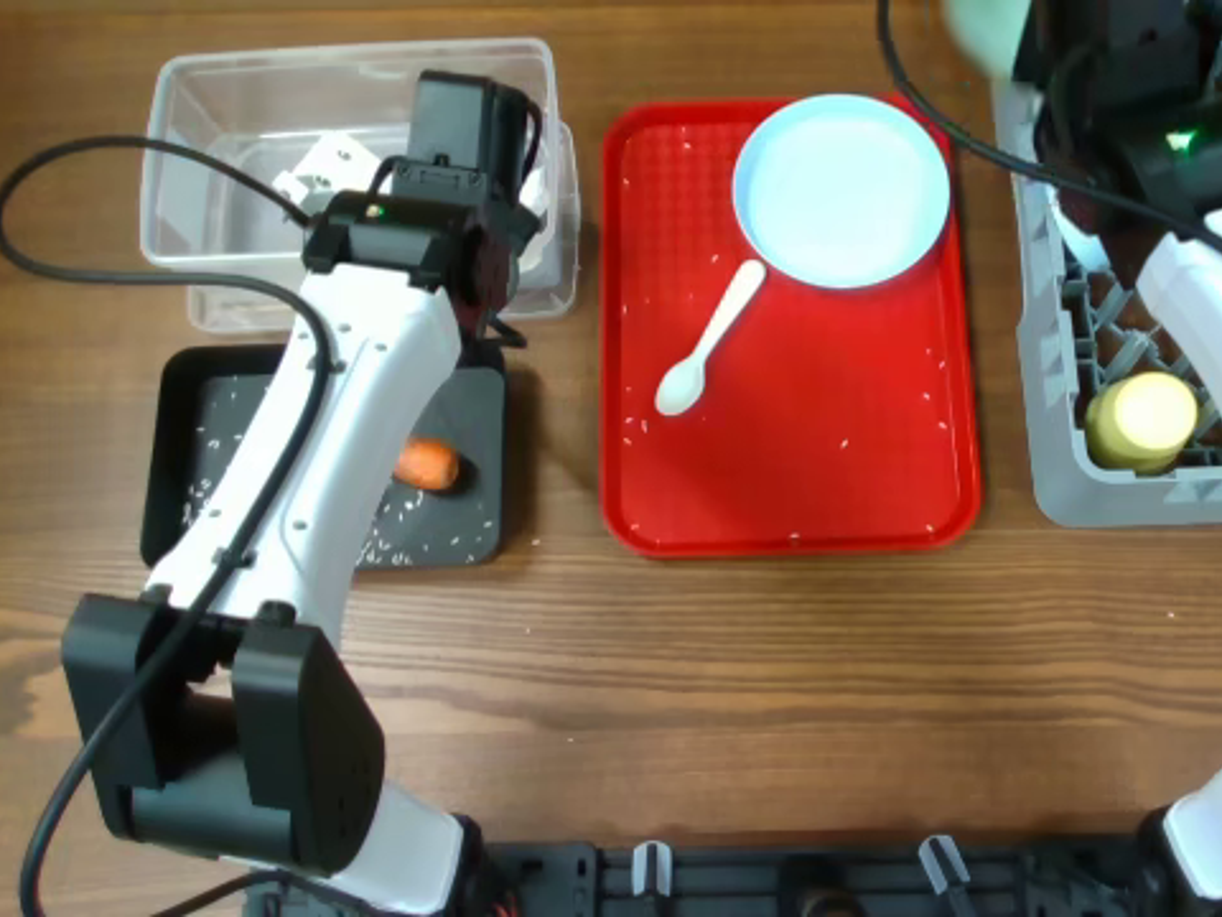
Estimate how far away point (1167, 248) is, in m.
0.482
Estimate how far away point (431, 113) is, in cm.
59.5
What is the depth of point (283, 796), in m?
0.433
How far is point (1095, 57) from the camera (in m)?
0.507
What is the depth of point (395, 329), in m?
0.508
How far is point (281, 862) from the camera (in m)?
0.455
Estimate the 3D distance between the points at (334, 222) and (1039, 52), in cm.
38.6
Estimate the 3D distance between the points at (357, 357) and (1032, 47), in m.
0.400
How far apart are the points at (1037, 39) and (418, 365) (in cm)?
37.8
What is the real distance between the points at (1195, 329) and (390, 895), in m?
0.490
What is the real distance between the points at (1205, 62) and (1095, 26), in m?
0.138
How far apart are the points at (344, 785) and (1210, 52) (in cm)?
54.9
